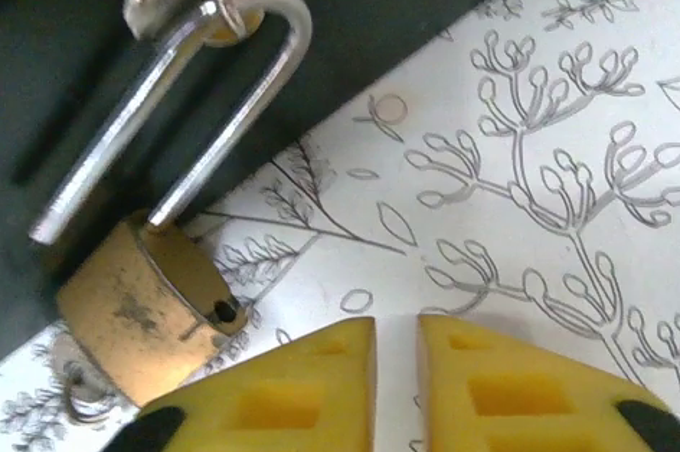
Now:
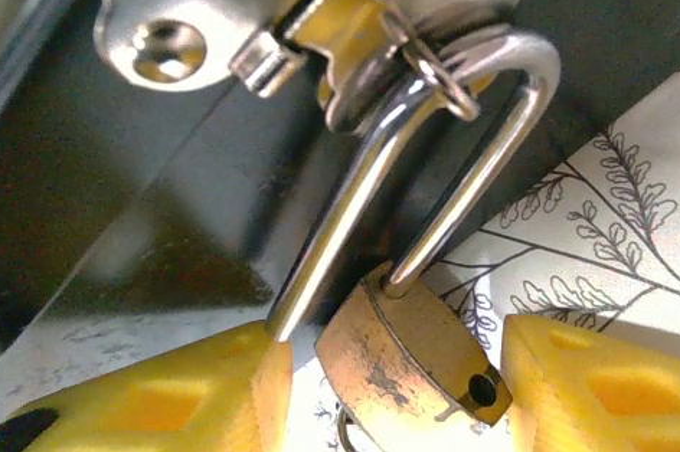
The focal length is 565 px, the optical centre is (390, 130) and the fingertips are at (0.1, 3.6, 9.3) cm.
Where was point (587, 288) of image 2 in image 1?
[272, 242]
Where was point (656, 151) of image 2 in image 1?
[322, 138]
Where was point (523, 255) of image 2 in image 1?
[226, 225]
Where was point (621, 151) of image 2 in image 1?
[301, 142]
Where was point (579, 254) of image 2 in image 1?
[268, 217]
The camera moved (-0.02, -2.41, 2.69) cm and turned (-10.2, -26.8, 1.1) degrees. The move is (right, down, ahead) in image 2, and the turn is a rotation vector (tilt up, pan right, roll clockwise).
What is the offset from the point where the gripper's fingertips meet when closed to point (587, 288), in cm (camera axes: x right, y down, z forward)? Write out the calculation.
In image 1: (272, 242)
Lens distortion: small
With the camera's turn undone = (272, 242) rotated by (10.2, 26.8, -1.1) degrees = (543, 139)
Parallax in y = 139 − 288 = -149 px
Pixels from centre = 139 − 130 = 9 px
Depth = (focal length × move down − pixels from centre × move ahead) ÷ parallax = (565 × (-2.41) − 9 × 2.69) ÷ (-149) = (-1361.65 − 24.21) ÷ (-149) = -1385.86 ÷ (-149) = 9.3 cm
Right of the camera = (x − centre x) × depth ÷ focal length = (587 − 390) × 9.3 ÷ 565 = 3.2 cm
Down from the camera = (y − centre y) × depth ÷ focal length = (288 − 130) × 9.3 ÷ 565 = 2.6 cm
From the fingertips = (right, down, depth) − fingertips = (3.2, 2.6, 9.3) − (0.1, 3.6, 9.3) = (3.1, -1.0, 0.0) cm
Between the fingers? maybe
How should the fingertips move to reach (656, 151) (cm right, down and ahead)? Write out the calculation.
In image 1: (322, 138)
Lens distortion: small
With the camera's turn undone = (322, 138) rotated by (10.2, 26.8, -1.1) degrees = (596, 31)
Parallax in y = 31 − 151 = -120 px
Pixels from centre = 31 − 130 = -99 px
Depth = (focal length × move down − pixels from centre × move ahead) ÷ parallax = (565 × (-2.41) − (-99) × 2.69) ÷ (-120) = (-1361.65 − (-266.31)) ÷ (-120) = -1095.34 ÷ (-120) = 9.1 cm
Right of the camera = (x − centre x) × depth ÷ focal length = (656 − 390) × 9.1 ÷ 565 = 4.3 cm
Down from the camera = (y − centre y) × depth ÷ focal length = (151 − 130) × 9.1 ÷ 565 = 0.3 cm
From the fingertips = (right, down, depth) − fingertips = (4.3, 0.3, 9.1) − (0.1, 3.6, 9.3) = (4.2, -3.3, -0.2) cm
Between the fingers? no
